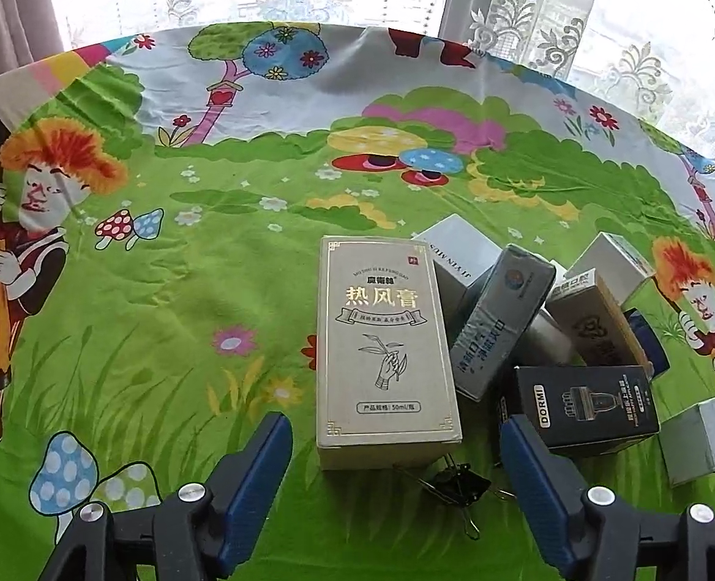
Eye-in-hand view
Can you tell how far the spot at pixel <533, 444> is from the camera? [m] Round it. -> 0.09 m.
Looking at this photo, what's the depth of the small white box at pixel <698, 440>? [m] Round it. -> 0.14 m.
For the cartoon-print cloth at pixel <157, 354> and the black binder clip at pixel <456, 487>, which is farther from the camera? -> The cartoon-print cloth.
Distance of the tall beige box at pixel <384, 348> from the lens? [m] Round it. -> 0.14 m.
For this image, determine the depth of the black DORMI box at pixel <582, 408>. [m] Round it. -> 0.14 m.
